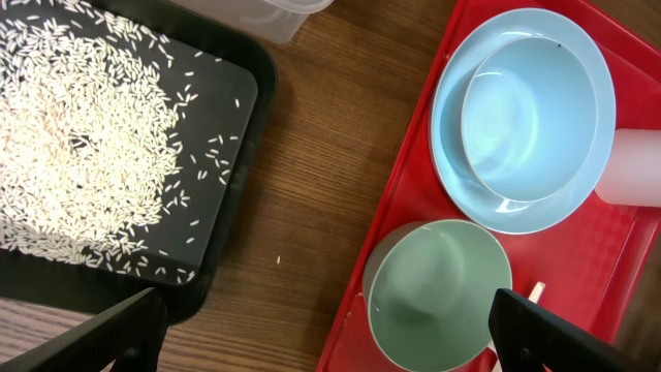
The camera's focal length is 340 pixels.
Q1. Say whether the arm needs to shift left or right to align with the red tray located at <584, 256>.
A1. The red tray located at <584, 256>? right.

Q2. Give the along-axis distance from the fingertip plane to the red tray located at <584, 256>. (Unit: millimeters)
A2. The red tray located at <584, 256> is 201 millimeters ahead.

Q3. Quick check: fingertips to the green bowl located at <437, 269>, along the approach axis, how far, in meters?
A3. 0.16 meters more.

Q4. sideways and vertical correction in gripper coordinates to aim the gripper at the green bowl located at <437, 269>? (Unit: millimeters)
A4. The alignment correction needed for the green bowl located at <437, 269> in the tool frame is 93 millimeters to the right and 121 millimeters down.

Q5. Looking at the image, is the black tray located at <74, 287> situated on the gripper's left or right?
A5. For the black tray located at <74, 287>, it's left.

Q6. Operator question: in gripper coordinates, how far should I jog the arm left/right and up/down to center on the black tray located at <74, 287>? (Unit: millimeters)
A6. To line the gripper up with the black tray located at <74, 287> in its own frame, it should move 162 millimeters to the left and 78 millimeters down.

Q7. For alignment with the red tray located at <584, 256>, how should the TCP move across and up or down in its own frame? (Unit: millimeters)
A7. The alignment correction needed for the red tray located at <584, 256> in the tool frame is 257 millimeters to the right and 139 millimeters down.

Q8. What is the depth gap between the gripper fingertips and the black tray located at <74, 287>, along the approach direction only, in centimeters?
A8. 9 centimeters more.

